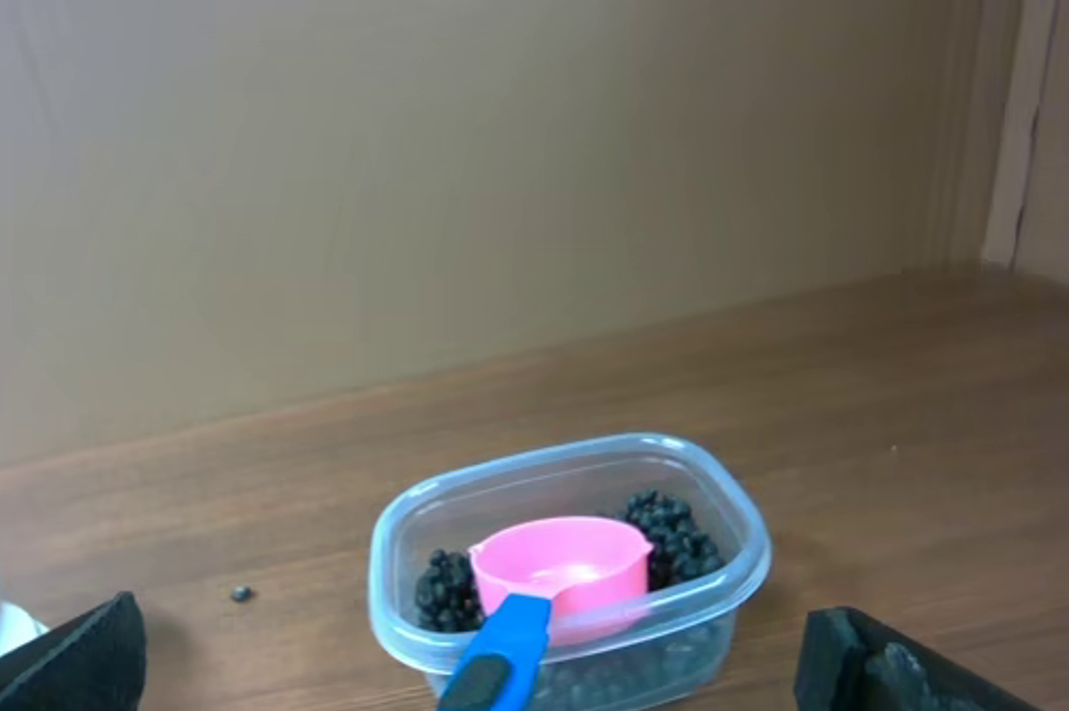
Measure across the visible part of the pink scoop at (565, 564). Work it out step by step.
Real size ≈ 7.4 cm
Opposite edges: (475, 584), (649, 546)
Size in the image = √((649 − 475)² + (584 − 546)²) = 178 px
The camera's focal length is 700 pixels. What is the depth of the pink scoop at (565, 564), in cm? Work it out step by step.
Distance from the camera = focal length × real size / size in the image = 700 × 7.4 / 178 = 29.1 cm
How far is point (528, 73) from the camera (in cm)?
54.1
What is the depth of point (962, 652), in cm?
28.7
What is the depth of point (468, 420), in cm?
54.7
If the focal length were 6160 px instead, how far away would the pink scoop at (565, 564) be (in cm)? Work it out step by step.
Distance from the camera = focal length × real size / size in the image = 6160 × 7.4 / 178 = 256.1 cm
